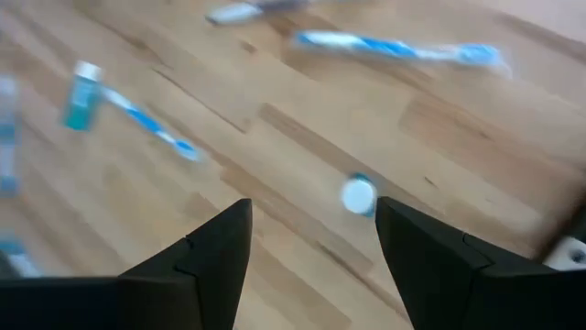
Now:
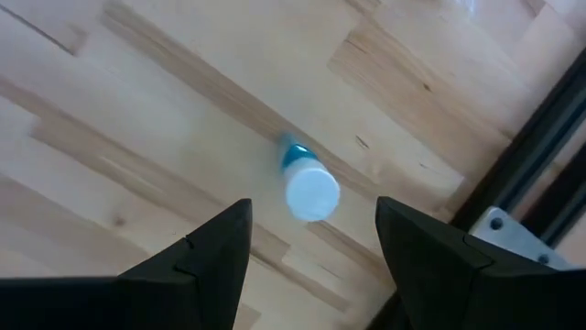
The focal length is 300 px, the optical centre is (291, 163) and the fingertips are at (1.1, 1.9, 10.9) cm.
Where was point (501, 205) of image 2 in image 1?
[582, 239]
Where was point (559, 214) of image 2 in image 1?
out of view
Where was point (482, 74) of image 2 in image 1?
[540, 119]
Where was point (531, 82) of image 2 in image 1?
out of view
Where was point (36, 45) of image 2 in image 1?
[228, 130]
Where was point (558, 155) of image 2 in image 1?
out of view
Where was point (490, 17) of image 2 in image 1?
[535, 72]
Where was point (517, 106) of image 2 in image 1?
out of view
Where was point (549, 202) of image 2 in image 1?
out of view
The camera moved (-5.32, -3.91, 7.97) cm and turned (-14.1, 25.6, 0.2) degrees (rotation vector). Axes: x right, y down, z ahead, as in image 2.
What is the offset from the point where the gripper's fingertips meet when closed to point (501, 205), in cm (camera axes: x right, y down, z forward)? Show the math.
In image 1: (582, 239)
Lens distortion: small
With the camera's turn undone = (582, 239) rotated by (14.1, -25.6, -0.2) degrees = (388, 153)
Parallax in x = 388 - 501 = -113 px
Pixels from centre = 388 - 291 = 97 px
Depth = (focal length * move right - pixels from centre * move ahead) / parallax = (300 * (-5.32) - 97 * 7.97) / (-113) = (-1596 - 773.09) / (-113) = -2369.09 / (-113) = 21.0 cm
Right of the camera ~ 14.9 cm
Down from the camera ~ 3.0 cm
From the fingertips = (right, down, depth) - fingertips = (14.9, 3.0, 21.0) - (1.1, 1.9, 10.9) = (13.8, 1.1, 10.1) cm
Between the fingers? no
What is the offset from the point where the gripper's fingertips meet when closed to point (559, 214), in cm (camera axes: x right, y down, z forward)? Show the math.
In image 1: out of view, so can't triangulate
Depth ~ 22.2 cm
Right of the camera ~ 20.2 cm
Down from the camera ~ 3.9 cm
From the fingertips = (right, down, depth) - fingertips = (20.2, 3.9, 22.2) - (1.1, 1.9, 10.9) = (19.1, 2.0, 11.3) cm
Between the fingers? no
